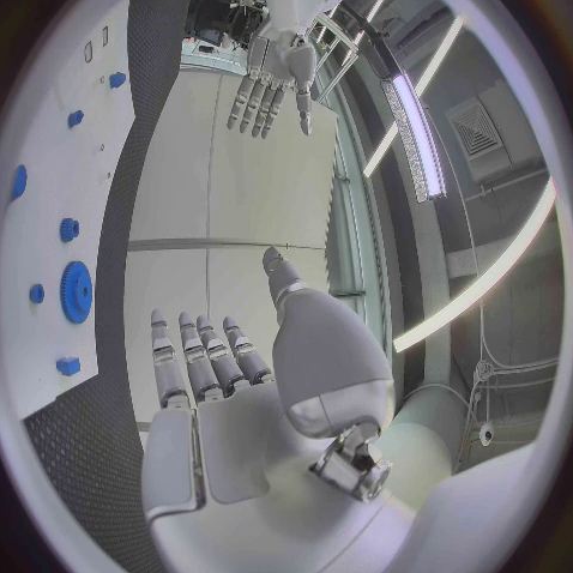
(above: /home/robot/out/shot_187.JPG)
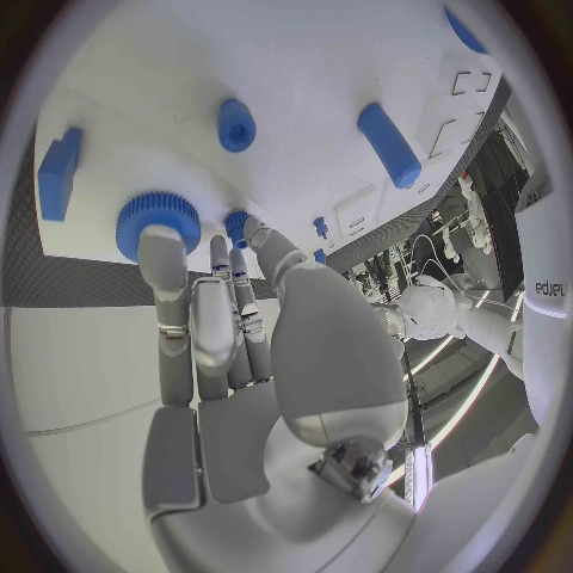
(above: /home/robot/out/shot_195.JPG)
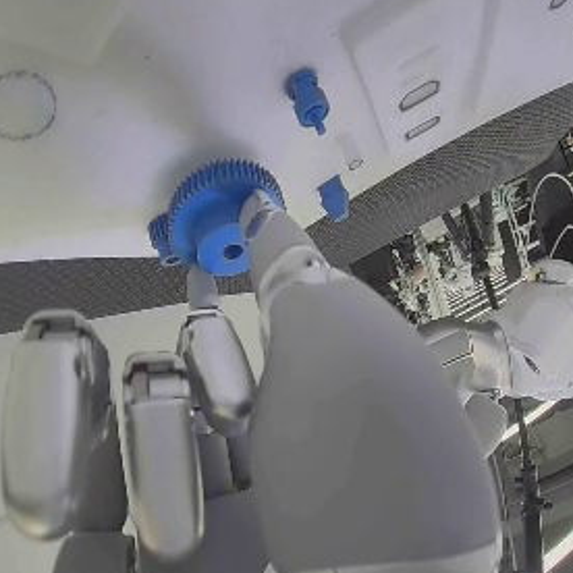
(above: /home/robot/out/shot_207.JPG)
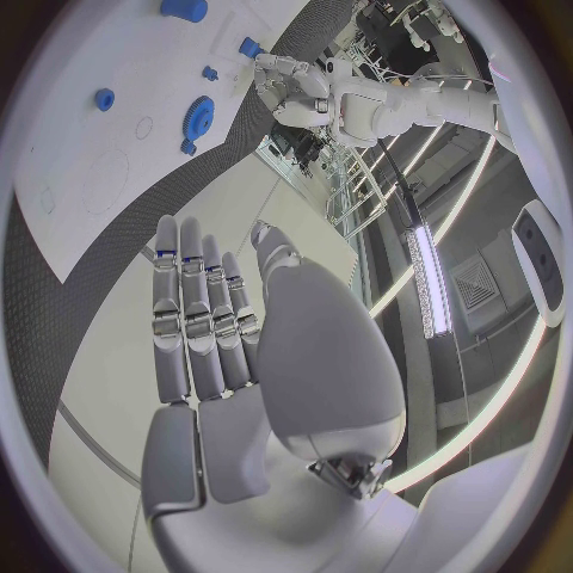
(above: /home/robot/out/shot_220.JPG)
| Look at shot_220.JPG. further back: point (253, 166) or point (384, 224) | point (384, 224) |
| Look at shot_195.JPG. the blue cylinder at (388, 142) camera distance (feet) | 0.2 |
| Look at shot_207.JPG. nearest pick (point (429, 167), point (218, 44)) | point (218, 44) |
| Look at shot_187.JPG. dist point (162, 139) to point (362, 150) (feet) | 7.6 |
